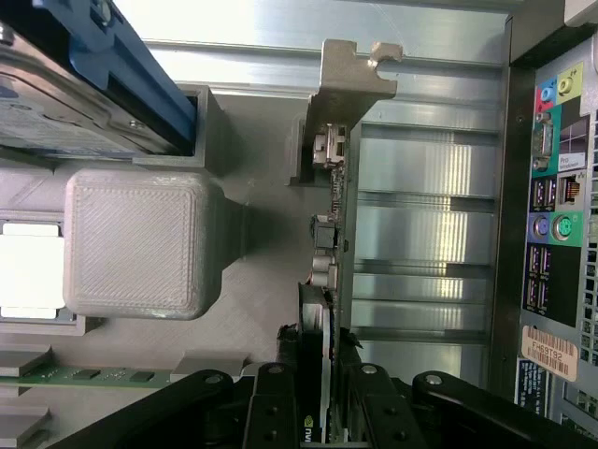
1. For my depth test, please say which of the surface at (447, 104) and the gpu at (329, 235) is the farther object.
surface at (447, 104)
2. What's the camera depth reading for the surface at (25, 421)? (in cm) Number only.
19.9
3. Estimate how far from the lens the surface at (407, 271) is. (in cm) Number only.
21.7
